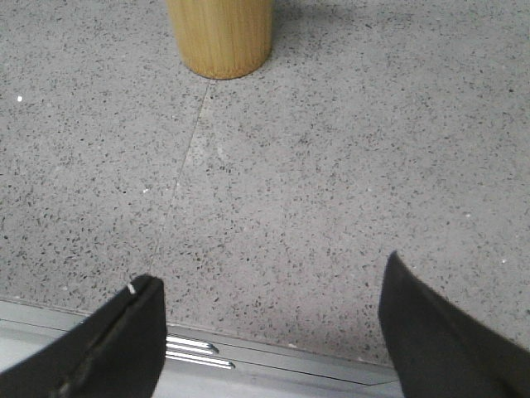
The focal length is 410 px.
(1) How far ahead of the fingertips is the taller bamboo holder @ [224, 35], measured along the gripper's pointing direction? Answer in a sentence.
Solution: Counting only the direction the gripper points, the taller bamboo holder @ [224, 35] is ahead of the jaw tips by 21.7 cm.
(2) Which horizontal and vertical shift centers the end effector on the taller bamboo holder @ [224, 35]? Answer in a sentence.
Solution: To point right at the taller bamboo holder @ [224, 35], I need to shift 3.2 cm left and 7.1 cm up.
